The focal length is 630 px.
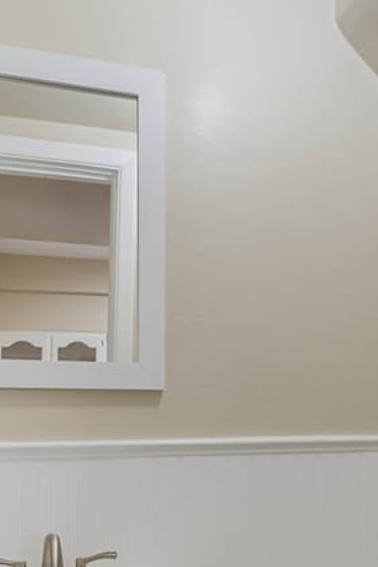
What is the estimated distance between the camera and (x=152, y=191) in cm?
136

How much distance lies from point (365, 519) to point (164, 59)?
3.55 feet

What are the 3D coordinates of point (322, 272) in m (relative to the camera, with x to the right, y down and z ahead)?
(0.30, -0.01, 1.44)

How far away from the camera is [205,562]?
4.03ft

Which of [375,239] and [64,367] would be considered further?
[375,239]

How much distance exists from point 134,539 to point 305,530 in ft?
1.27

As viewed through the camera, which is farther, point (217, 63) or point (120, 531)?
point (217, 63)

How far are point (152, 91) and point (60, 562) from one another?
0.95m

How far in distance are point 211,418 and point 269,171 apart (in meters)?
0.55

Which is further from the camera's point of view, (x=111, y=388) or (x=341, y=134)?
(x=341, y=134)

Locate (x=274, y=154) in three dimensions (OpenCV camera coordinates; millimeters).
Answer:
(187, -266, 1467)

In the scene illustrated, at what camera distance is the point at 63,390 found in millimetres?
1231

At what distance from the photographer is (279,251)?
1425 millimetres

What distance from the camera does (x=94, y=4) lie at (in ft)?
4.65

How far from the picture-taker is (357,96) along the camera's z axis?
1.55m

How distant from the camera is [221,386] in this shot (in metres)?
1.33

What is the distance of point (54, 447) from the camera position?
3.91 ft

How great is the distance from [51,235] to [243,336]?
446mm

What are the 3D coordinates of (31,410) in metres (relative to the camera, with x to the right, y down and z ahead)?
(-0.31, 0.25, 1.21)

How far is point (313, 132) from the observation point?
1505mm

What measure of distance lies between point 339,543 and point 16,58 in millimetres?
1200
